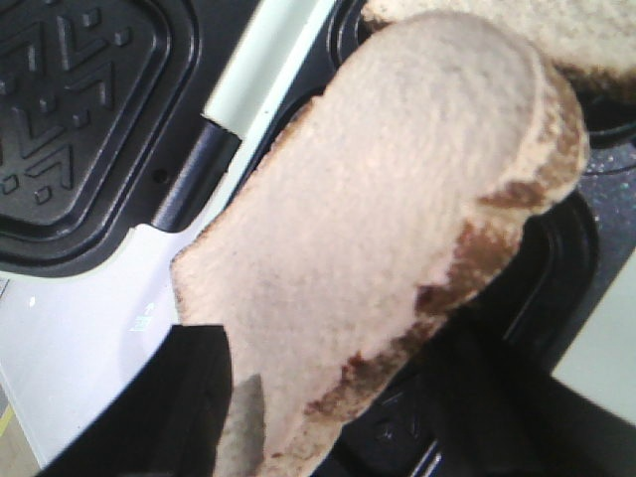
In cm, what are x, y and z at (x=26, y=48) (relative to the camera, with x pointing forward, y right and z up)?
(17.3, -10.1, 6.3)

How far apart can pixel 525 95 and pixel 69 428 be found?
0.347m

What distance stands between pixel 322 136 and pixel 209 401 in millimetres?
88

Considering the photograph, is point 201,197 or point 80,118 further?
point 201,197

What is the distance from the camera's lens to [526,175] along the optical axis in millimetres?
100

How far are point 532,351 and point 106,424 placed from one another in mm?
106

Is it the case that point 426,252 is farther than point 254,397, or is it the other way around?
point 254,397

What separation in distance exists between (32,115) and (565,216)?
0.182 meters

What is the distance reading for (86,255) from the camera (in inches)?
7.82

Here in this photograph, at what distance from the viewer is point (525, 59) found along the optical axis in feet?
0.354

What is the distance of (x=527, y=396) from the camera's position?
3.29 inches

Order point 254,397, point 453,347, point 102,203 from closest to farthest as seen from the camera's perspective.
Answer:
point 453,347 < point 254,397 < point 102,203

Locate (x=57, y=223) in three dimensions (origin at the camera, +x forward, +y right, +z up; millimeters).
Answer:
(195, -102, 2)

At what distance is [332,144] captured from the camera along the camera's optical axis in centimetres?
14.8

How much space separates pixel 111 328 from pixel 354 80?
0.849ft

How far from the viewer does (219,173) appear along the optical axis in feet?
0.720

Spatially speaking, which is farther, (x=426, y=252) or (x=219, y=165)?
(x=219, y=165)

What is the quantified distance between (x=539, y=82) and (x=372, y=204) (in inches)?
1.90

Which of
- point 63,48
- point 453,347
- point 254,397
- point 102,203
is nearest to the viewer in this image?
point 453,347

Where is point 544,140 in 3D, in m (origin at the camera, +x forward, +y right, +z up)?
(0.100, 0.046, 0.017)

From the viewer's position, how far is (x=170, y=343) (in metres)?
0.104

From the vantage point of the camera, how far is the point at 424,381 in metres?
0.115

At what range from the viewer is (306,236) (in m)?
0.147
